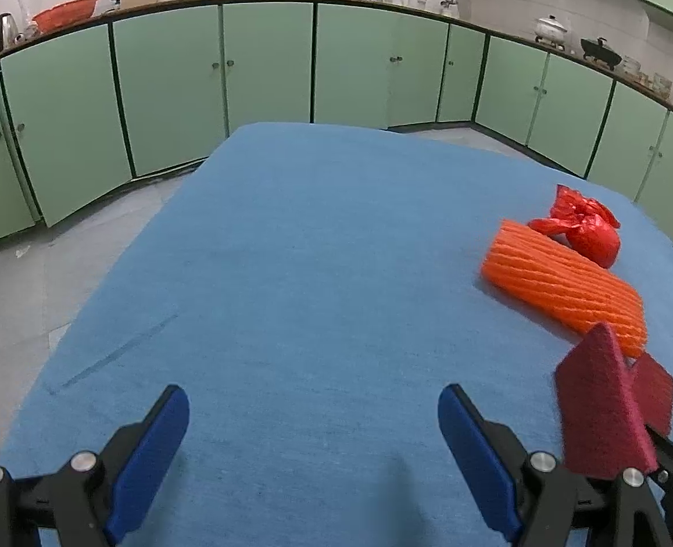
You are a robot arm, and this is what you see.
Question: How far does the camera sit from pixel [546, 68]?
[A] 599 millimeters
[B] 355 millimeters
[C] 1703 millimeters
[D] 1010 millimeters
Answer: [C] 1703 millimeters

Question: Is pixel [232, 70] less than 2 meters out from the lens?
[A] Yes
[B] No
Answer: [A] Yes

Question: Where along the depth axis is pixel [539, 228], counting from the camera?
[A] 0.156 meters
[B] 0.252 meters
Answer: [B] 0.252 meters

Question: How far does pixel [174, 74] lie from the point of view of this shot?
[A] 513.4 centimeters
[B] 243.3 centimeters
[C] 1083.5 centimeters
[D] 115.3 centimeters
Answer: [D] 115.3 centimeters

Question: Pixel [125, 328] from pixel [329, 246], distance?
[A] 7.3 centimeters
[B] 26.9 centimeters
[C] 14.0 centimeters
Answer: [C] 14.0 centimeters

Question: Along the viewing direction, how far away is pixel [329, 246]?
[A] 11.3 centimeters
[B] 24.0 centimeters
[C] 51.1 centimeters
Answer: [B] 24.0 centimeters

